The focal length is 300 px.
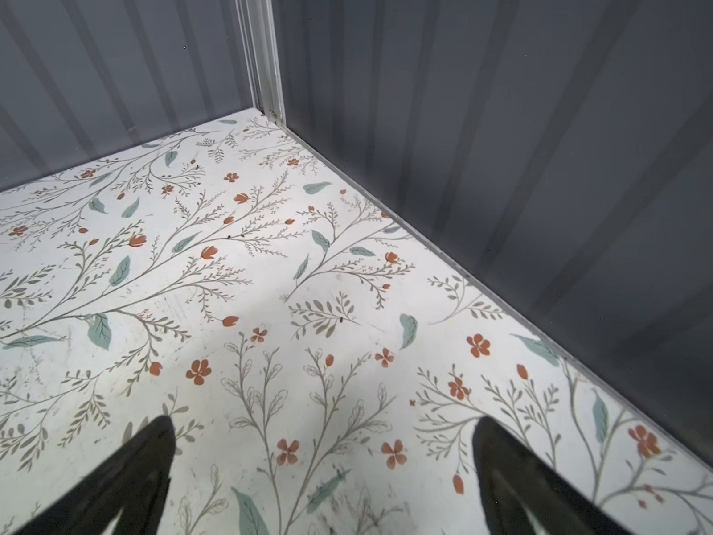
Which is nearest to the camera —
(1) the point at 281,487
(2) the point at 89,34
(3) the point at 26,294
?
(1) the point at 281,487

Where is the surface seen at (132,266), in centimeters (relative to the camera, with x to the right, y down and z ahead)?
(-19.7, -0.1, 24.4)

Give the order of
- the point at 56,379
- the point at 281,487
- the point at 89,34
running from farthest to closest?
1. the point at 89,34
2. the point at 56,379
3. the point at 281,487

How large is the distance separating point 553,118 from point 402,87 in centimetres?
13.2

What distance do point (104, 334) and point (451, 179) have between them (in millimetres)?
310

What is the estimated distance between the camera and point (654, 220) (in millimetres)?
190

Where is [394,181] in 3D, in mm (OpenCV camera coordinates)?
(40, -90, 341)

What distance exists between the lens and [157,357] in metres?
0.199

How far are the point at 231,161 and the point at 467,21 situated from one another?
26.9 cm

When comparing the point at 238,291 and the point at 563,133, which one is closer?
the point at 563,133

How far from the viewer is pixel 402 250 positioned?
0.906 ft

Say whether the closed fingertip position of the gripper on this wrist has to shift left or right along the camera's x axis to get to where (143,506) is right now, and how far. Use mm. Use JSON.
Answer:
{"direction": "left", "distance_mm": 48}

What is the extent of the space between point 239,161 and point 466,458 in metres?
0.346

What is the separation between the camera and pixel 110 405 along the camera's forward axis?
0.178 metres

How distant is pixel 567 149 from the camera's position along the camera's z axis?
20.7 centimetres

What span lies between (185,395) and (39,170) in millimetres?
367

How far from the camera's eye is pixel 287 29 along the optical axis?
358 mm

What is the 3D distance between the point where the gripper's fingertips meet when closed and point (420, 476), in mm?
107

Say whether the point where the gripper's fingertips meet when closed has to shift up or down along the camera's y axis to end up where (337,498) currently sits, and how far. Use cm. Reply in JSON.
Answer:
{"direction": "down", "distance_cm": 6.7}

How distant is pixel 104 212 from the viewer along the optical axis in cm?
28.2

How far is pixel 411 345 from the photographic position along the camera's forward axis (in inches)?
8.70

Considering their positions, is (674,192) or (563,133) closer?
(674,192)

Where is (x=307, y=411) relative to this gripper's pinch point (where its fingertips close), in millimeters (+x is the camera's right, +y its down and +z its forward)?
(-22, 35, 92)

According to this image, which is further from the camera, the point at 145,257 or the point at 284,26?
the point at 284,26

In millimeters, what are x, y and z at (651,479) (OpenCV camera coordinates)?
(160, 108, 184)

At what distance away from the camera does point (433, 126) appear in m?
0.278

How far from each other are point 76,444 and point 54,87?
36.3 centimetres
